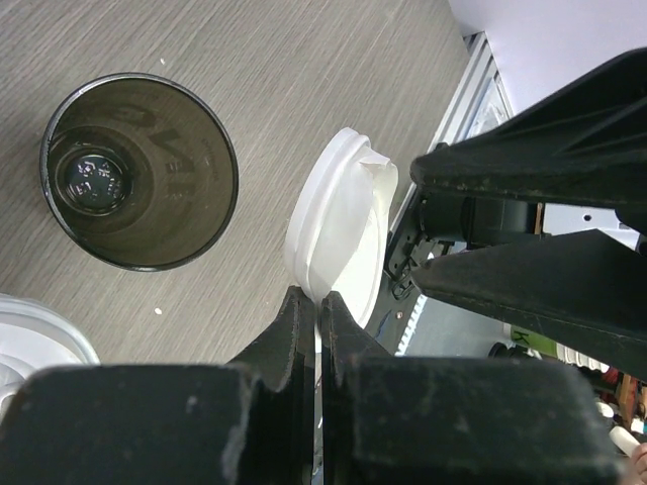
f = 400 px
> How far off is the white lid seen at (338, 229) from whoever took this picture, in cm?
In this image, the depth of the white lid seen at (338, 229) is roughly 13.0 cm.
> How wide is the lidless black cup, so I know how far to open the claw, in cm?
The lidless black cup is roughly 8.7 cm across.
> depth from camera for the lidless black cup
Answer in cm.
Along the camera's viewing axis, the lidless black cup is 26.1 cm out.
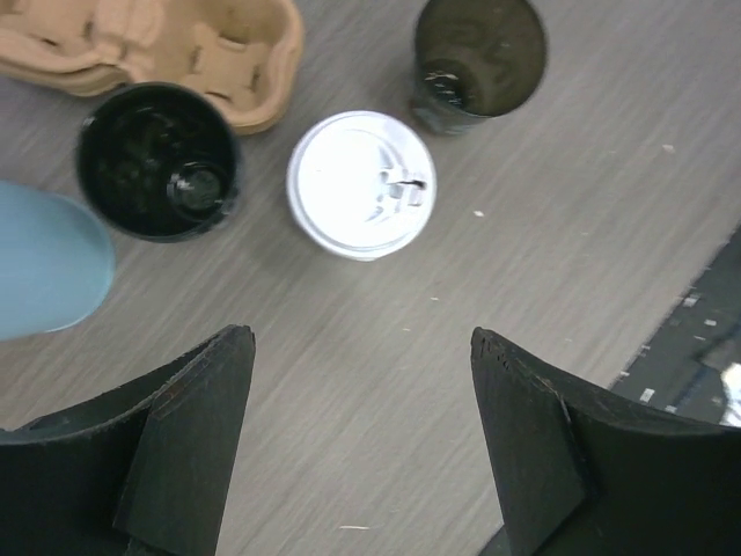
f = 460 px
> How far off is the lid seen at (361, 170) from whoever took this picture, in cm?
In this image, the depth of the lid seen at (361, 170) is roughly 27.2 cm.
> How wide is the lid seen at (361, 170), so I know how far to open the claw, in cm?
The lid seen at (361, 170) is roughly 8.9 cm across.
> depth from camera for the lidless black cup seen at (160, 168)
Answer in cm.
Along the camera's viewing axis, the lidless black cup seen at (160, 168) is 32.3 cm out.
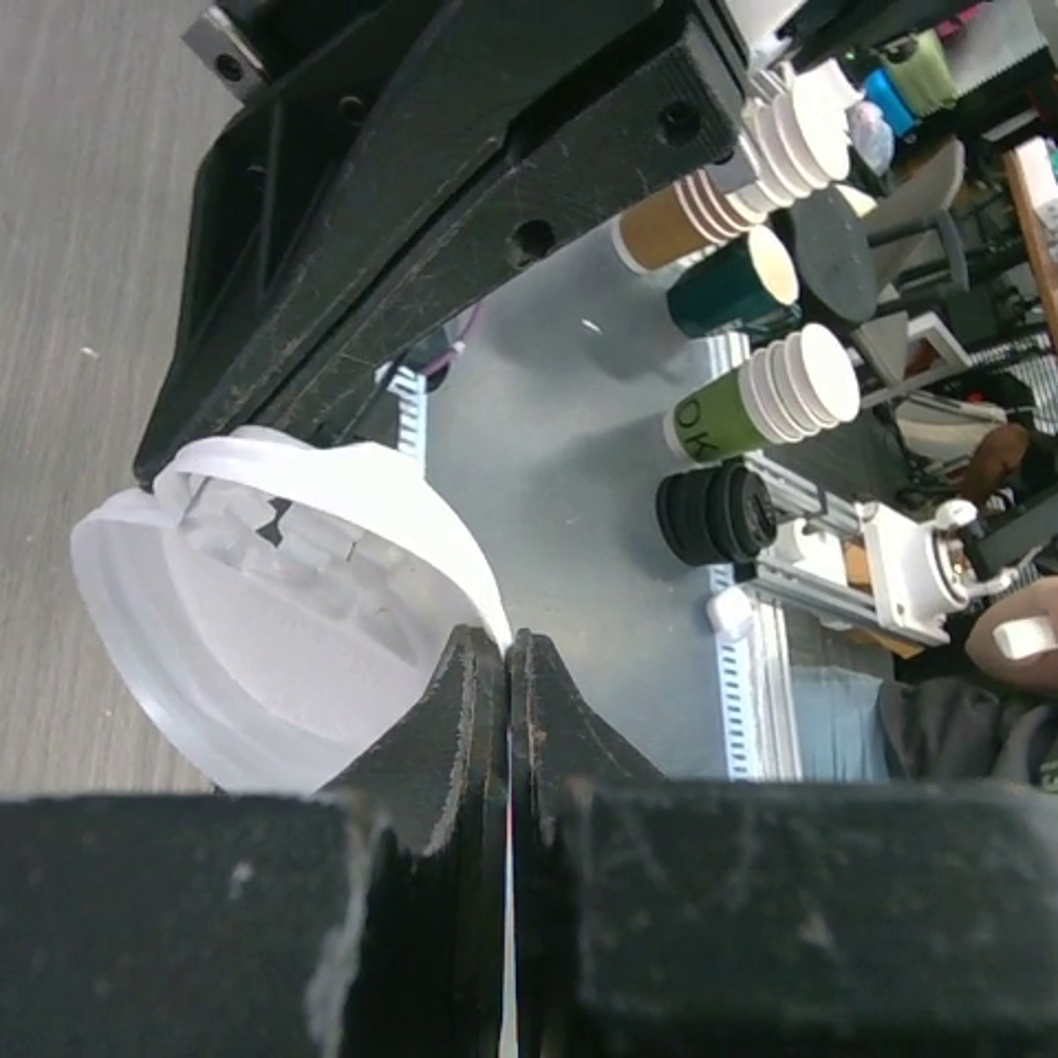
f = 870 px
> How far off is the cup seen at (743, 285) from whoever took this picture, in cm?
In this image, the depth of the cup seen at (743, 285) is roughly 82.7 cm.
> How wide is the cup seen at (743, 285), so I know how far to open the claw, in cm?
The cup seen at (743, 285) is roughly 8.4 cm across.
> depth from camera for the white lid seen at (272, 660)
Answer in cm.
Along the camera's viewing axis, the white lid seen at (272, 660) is 16.8 cm out.
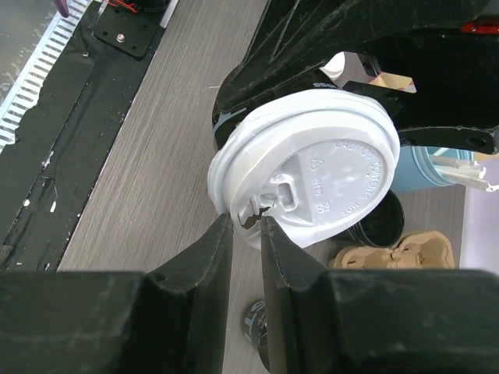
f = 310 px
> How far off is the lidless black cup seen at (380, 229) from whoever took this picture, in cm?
In this image, the depth of the lidless black cup seen at (380, 229) is roughly 47.3 cm.
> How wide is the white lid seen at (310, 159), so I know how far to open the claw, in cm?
The white lid seen at (310, 159) is roughly 8.8 cm across.
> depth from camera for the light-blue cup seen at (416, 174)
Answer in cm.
Along the camera's viewing axis, the light-blue cup seen at (416, 174) is 44.4 cm out.
